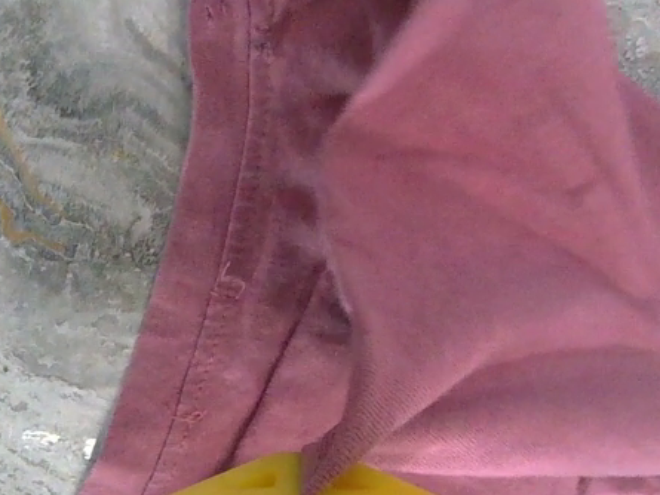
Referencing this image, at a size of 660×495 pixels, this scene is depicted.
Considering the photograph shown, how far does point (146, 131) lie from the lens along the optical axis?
0.144 meters

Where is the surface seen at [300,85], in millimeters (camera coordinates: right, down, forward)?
(-8, -42, 151)

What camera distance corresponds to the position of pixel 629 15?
188 mm

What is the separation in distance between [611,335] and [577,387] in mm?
22

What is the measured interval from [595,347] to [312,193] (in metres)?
0.098

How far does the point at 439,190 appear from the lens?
15.4 cm

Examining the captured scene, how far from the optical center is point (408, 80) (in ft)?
0.476

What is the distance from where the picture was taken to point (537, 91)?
15.9 cm

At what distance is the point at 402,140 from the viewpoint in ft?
0.487

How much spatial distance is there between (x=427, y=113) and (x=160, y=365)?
0.098 m

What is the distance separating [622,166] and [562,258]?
0.107 ft

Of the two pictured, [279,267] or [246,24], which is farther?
[279,267]

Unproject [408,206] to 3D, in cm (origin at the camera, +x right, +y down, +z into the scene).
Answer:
(2.0, -1.0, 14.8)

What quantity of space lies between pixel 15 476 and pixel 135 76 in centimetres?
11.2

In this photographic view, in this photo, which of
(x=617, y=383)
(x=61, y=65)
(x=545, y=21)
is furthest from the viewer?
(x=617, y=383)

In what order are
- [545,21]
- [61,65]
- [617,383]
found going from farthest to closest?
[617,383]
[545,21]
[61,65]

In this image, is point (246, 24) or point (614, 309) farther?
point (614, 309)

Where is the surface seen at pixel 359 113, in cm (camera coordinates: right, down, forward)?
(0.7, -3.3, 14.4)

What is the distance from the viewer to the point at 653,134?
0.629ft

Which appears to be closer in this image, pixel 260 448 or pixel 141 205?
pixel 141 205

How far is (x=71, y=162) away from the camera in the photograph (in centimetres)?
13.9

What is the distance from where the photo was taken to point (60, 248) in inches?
5.61

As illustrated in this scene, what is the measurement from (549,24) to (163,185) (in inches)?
4.26
